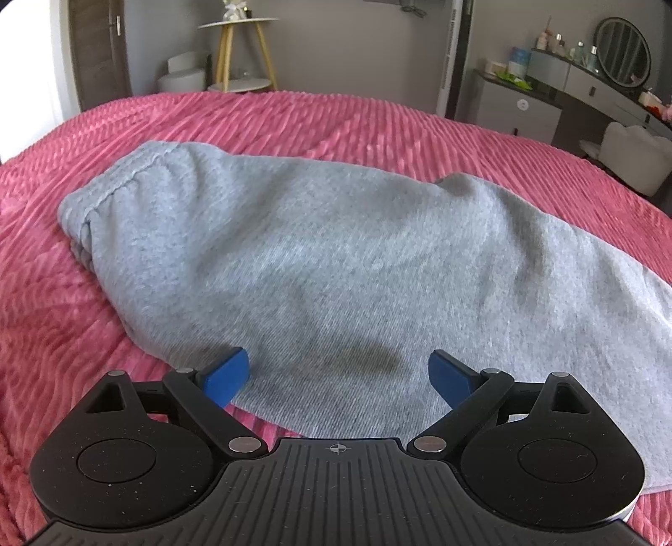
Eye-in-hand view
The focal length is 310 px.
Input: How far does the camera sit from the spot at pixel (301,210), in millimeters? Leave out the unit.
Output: 230
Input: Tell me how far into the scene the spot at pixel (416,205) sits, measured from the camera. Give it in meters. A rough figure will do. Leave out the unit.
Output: 0.24
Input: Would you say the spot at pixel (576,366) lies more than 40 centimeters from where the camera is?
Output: No.
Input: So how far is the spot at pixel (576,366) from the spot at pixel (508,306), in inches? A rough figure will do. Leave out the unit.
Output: 3
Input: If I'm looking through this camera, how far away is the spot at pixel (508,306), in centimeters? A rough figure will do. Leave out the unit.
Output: 20
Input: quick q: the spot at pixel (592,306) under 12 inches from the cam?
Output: Yes.
